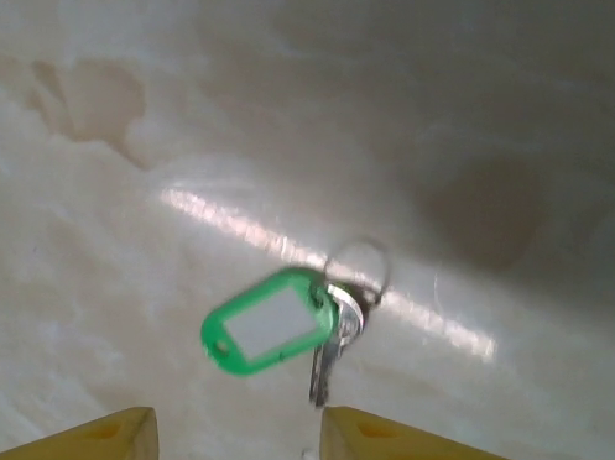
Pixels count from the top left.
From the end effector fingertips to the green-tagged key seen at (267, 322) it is 4.9 centimeters.
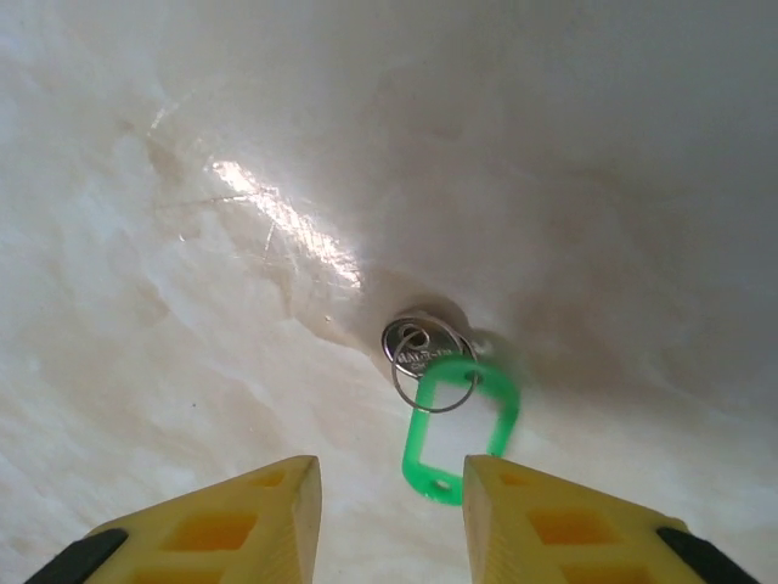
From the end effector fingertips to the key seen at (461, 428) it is 2.6 centimeters.
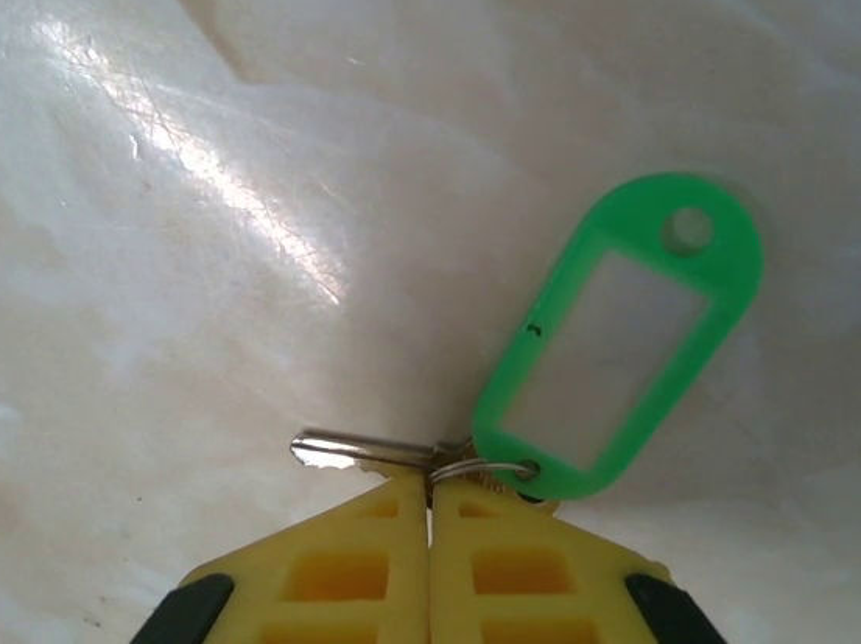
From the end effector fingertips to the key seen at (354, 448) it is 1.5 centimeters.
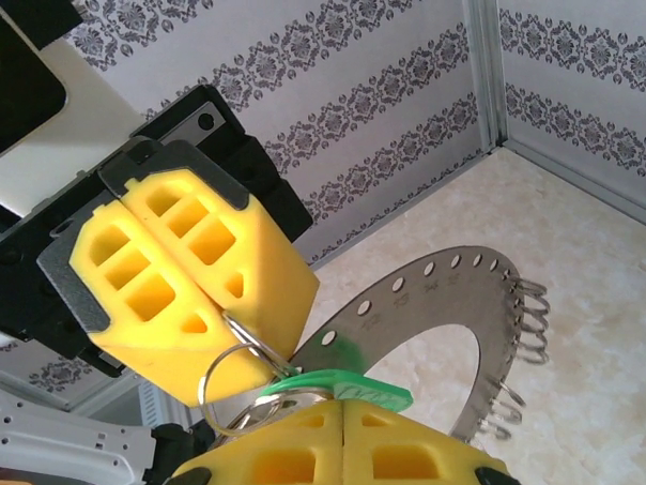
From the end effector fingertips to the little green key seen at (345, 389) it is 0.7 centimeters.
